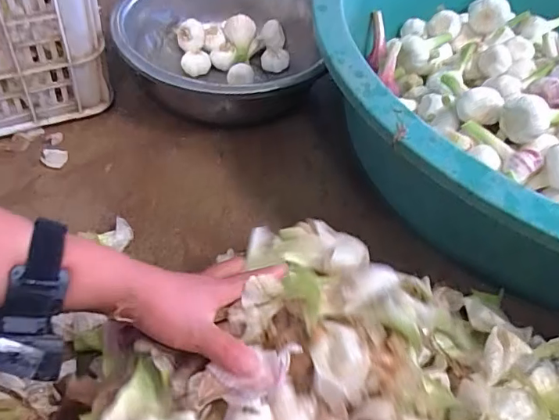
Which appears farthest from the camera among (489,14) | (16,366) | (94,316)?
(489,14)

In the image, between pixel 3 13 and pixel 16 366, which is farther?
pixel 3 13

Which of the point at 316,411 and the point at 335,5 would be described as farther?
the point at 335,5

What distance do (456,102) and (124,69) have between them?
0.508 m

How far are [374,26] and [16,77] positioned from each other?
0.553m

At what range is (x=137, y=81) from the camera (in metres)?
0.798

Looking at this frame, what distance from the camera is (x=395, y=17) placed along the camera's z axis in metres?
0.854

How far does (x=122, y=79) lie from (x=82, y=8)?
0.489ft

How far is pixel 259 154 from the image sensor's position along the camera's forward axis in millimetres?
742

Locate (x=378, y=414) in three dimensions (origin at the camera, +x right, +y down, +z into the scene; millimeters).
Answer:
(72, 152, 386)

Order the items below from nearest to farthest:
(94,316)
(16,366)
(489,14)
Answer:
(16,366) → (94,316) → (489,14)

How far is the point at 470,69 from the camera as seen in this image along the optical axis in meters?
0.723

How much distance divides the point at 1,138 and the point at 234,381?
23.12 inches

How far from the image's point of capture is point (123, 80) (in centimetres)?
80.5

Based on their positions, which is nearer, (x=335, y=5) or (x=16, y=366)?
(x=16, y=366)

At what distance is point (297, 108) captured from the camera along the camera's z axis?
0.809m

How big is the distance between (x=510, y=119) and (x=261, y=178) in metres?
0.324

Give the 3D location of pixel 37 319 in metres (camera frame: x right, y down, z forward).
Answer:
(-0.164, 0.074, 0.327)

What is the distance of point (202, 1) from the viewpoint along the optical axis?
921mm

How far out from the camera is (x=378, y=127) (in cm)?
49.2

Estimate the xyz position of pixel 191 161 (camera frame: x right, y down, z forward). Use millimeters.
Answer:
(-133, -73, 732)

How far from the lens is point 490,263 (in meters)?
0.581

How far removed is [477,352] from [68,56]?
2.096ft
